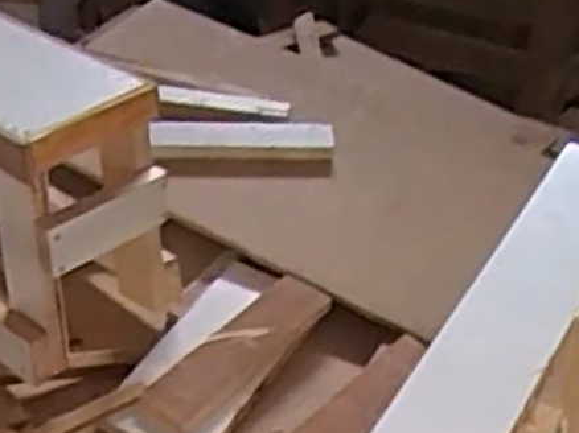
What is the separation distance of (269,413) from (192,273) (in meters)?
0.169

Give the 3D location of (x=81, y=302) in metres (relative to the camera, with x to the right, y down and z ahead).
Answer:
(-0.199, 0.083, 0.961)

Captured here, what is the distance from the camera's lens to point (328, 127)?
1.043 meters

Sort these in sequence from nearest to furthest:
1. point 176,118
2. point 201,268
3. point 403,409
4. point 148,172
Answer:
point 403,409
point 148,172
point 201,268
point 176,118

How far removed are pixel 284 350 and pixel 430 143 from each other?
0.298 metres

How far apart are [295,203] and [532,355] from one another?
558mm

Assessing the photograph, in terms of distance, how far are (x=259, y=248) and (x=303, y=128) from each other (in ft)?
0.479

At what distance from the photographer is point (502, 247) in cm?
52.4

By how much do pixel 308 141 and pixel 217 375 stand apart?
30.8cm

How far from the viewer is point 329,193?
101.1 centimetres

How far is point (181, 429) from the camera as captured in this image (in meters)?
0.801

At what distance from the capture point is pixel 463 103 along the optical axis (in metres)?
1.074

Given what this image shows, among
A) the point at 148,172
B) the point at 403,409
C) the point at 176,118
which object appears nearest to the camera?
the point at 403,409

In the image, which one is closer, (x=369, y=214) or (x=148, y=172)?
(x=148, y=172)

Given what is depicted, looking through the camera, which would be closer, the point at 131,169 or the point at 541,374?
the point at 541,374

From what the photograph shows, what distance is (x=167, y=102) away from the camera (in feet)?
3.461

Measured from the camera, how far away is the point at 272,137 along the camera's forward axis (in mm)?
1041

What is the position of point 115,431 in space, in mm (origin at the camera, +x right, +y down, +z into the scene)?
(-139, 172, 804)

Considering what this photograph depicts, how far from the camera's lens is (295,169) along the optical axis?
3.380 feet

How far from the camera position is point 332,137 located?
104.6cm

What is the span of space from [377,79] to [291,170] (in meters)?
0.181

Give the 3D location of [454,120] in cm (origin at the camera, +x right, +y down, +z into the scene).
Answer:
(17.1, -10.0, 105.5)

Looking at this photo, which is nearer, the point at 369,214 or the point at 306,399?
the point at 306,399
